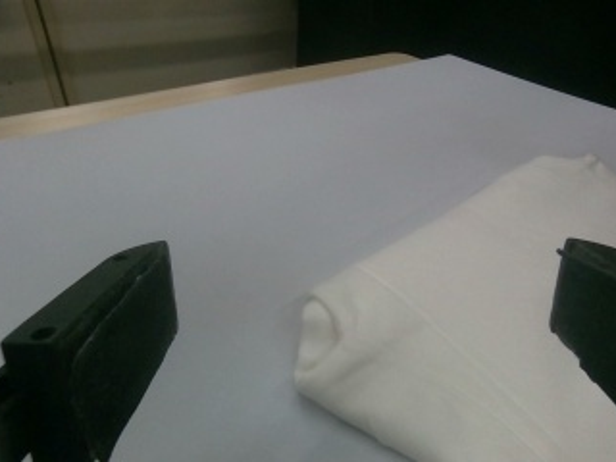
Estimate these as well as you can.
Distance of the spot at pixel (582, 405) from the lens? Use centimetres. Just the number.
18.0

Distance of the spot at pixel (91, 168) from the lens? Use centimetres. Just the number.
30.9

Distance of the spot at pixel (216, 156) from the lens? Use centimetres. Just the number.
33.2

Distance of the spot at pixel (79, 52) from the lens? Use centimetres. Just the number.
130.0

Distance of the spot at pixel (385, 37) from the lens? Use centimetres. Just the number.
116.0

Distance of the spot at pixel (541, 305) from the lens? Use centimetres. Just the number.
22.9

